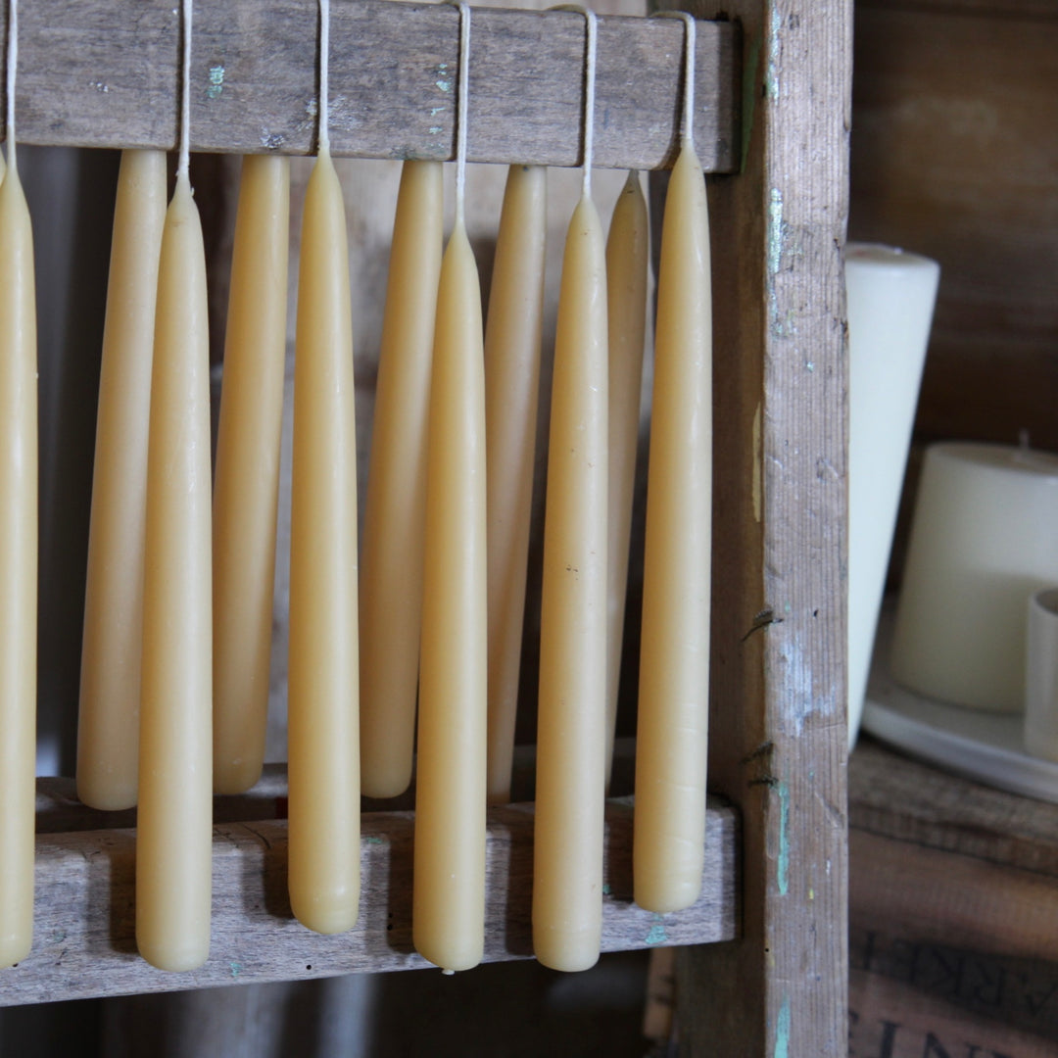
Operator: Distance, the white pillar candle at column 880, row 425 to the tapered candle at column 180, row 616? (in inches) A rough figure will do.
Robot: 12in.
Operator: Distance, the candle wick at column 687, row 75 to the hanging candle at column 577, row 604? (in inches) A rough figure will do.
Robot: 7in.
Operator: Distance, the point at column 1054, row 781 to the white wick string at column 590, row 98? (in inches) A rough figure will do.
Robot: 13in.
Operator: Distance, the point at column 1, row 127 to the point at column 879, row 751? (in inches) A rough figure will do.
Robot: 17in.
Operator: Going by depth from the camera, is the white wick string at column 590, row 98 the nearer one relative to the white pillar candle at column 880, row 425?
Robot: Yep.
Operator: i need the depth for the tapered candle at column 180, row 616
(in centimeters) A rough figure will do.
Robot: 52cm.
